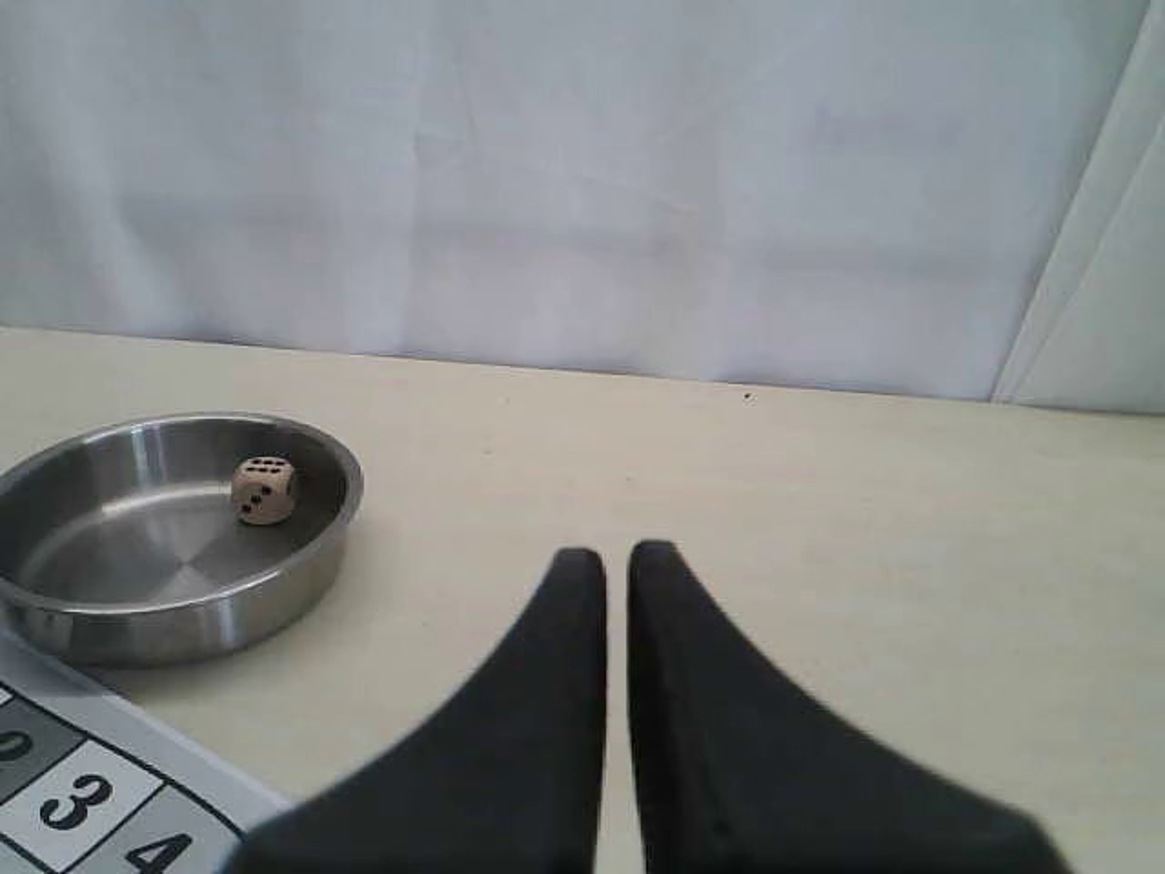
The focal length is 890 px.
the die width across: 3.1 centimeters
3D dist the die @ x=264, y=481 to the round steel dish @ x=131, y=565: 7.5 centimeters
